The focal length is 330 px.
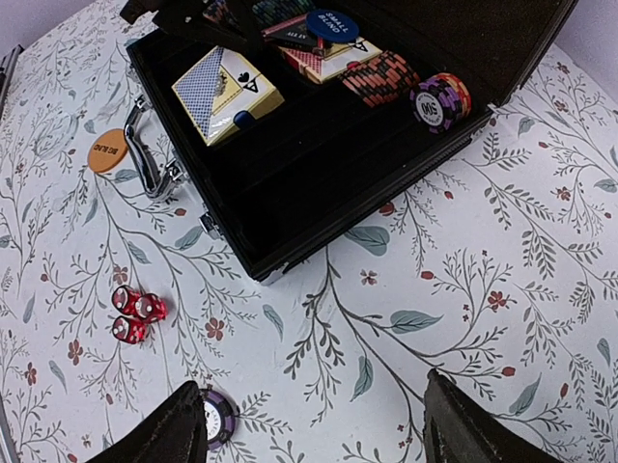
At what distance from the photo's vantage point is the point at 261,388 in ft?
0.59

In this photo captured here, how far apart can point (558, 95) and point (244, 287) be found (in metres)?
0.34

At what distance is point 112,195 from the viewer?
24.4cm

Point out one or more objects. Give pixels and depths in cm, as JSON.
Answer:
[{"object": "purple poker chip", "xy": [218, 418], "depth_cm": 16.9}, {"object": "orange disc", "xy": [107, 150], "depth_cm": 26.0}, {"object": "red dice", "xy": [129, 329], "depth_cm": 18.5}]

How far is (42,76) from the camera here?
351mm

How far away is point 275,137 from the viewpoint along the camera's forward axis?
23.5 centimetres

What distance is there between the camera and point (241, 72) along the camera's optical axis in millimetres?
237

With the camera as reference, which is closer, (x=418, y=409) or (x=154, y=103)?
(x=418, y=409)

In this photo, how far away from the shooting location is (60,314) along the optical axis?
0.680ft

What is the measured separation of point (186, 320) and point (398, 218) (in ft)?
0.51

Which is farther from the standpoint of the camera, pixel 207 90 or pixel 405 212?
pixel 207 90

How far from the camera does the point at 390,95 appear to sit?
21.9 cm

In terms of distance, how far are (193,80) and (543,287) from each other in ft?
1.03

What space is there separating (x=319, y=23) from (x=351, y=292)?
221 millimetres

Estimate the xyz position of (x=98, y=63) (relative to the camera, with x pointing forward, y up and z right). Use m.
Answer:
(0.331, 0.218, -0.278)

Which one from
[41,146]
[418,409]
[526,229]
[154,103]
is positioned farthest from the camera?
[41,146]

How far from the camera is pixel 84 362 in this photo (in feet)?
0.63

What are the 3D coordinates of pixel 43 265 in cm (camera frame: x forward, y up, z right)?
(22.6, -3.2, -23.7)
